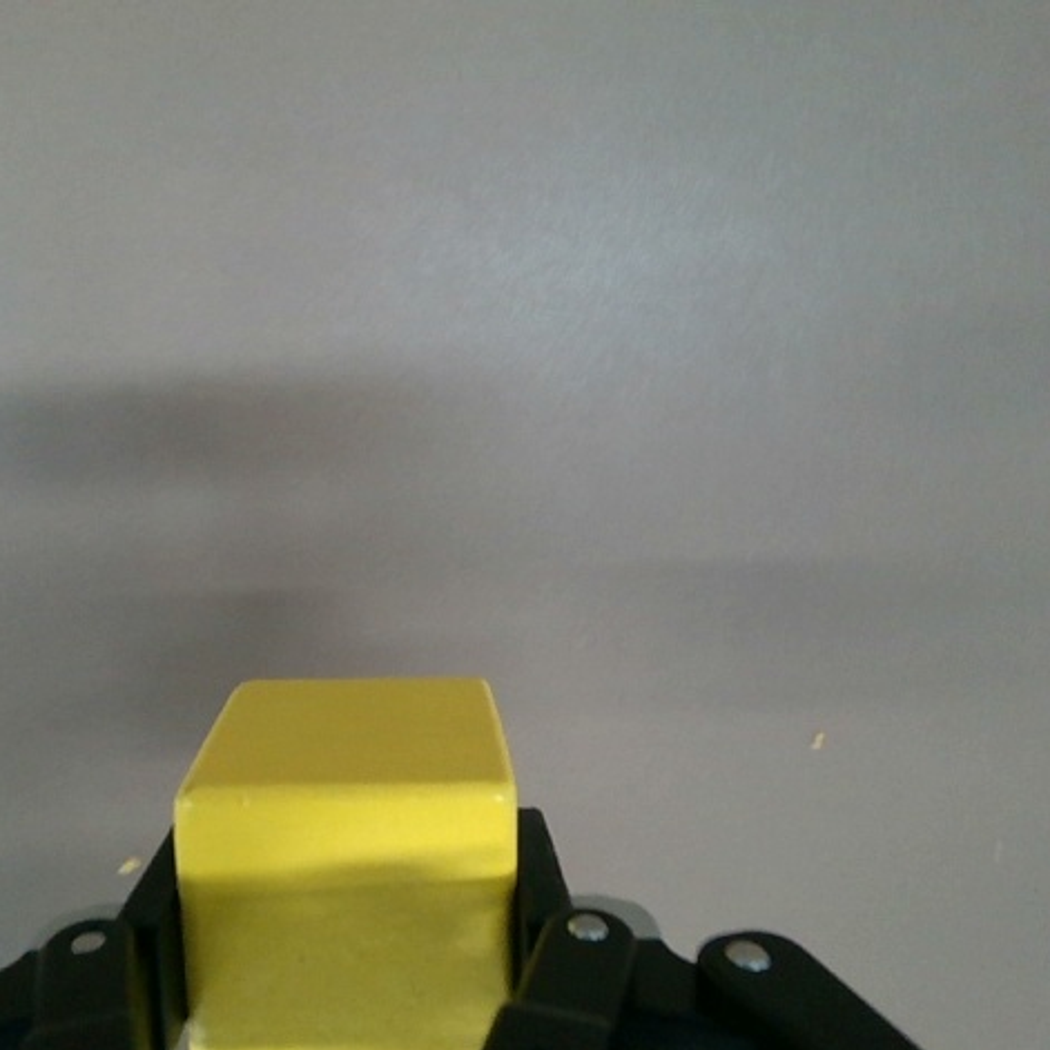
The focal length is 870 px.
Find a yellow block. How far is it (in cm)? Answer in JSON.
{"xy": [344, 819], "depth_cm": 12.0}
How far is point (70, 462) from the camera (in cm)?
27.0
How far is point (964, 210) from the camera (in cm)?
25.3
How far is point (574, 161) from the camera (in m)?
0.250
